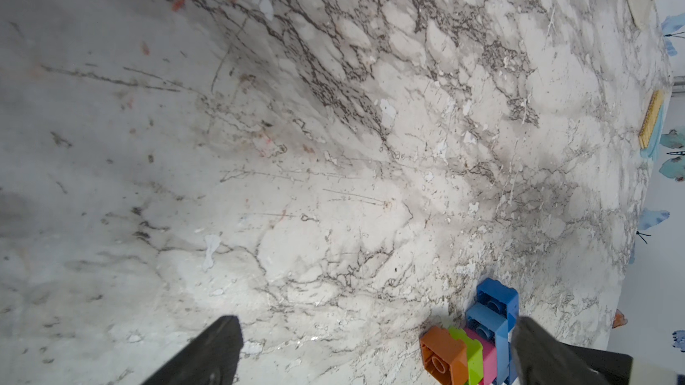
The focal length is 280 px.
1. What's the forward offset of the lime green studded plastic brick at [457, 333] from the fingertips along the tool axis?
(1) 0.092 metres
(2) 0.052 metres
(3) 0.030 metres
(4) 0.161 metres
(1)
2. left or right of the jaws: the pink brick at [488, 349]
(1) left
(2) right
(2)
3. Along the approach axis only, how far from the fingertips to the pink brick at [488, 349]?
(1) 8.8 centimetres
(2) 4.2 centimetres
(1)
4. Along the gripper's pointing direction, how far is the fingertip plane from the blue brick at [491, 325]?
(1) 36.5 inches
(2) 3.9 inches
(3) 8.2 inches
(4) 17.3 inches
(2)
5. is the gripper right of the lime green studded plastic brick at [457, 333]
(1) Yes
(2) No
(2)
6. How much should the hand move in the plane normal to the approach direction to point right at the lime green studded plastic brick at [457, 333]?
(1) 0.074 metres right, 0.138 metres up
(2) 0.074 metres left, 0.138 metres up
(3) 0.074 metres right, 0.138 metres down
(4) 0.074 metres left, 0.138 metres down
(3)
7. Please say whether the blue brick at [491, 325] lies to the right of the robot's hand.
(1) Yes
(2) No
(1)
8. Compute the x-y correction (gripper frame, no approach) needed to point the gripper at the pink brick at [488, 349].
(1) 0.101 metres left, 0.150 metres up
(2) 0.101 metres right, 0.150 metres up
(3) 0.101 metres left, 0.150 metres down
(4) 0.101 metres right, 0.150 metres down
(4)
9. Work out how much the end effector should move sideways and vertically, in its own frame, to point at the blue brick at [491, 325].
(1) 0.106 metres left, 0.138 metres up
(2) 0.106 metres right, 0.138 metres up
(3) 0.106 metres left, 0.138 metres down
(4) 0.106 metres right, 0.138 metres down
(4)
